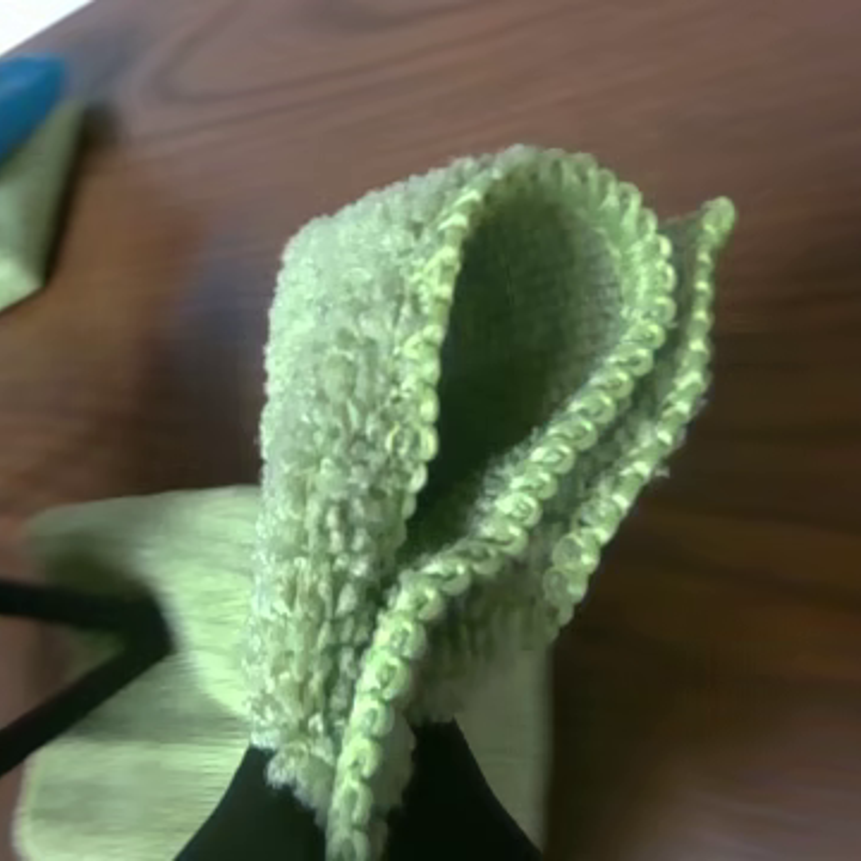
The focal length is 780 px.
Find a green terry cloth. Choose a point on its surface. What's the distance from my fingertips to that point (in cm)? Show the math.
Where the fingertips would meet: pixel (342, 712), depth ~ 9.5 cm
Green terry cloth: pixel (491, 309), depth ~ 10.4 cm
Forward = object depth - fingertip depth = 10.4 - 9.5 = 0.9 cm
Right of the fingertips ~ 2.0 cm
Down from the fingertips ~ -5.1 cm
Distance = sqrt(forward**2 + right**2 + down**2) = sqrt(0.9**2 + 2.0**2 + (-5.1)**2) = 5.6 cm
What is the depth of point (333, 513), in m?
0.081
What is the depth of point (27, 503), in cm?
33.0
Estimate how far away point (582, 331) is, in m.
0.097
